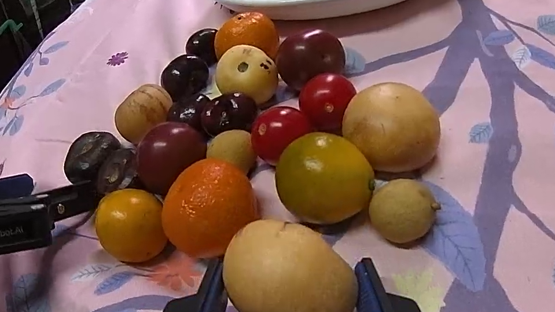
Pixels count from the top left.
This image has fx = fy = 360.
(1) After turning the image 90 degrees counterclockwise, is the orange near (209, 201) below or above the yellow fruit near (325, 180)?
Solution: Below
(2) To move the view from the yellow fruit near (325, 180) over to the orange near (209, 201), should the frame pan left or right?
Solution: Left
